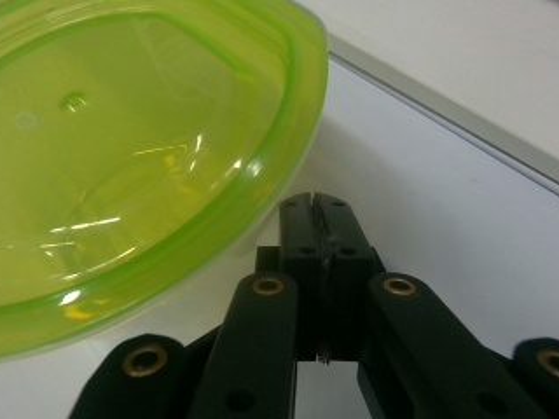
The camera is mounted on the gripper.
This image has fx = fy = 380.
Relative to the camera, the surface at (442, 147) sits at a depth of 15 centimetres.
The depth of the surface at (69, 358) is 10 centimetres.
The distance from the camera to the surface at (531, 49) is 16 centimetres.
In this image, the depth of the surface at (93, 65) is roughly 16 centimetres.
Seen from the camera, of the surface at (262, 330) and the surface at (186, 264) the further one is the surface at (186, 264).
